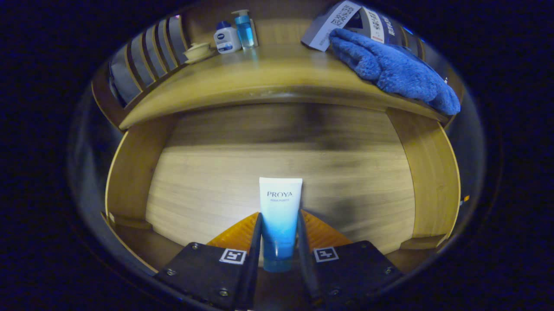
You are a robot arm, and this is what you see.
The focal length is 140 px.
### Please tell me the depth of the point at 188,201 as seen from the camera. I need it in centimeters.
Somewhere near 17.6 centimeters.

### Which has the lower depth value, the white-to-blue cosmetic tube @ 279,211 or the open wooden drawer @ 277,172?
Closer: the white-to-blue cosmetic tube

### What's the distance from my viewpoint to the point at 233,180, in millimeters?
Around 190 millimeters.

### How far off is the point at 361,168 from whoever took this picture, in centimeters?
About 18.3 centimeters.

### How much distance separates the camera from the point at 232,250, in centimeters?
About 6.6 centimeters from the camera.

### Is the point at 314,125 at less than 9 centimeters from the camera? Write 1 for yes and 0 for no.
0

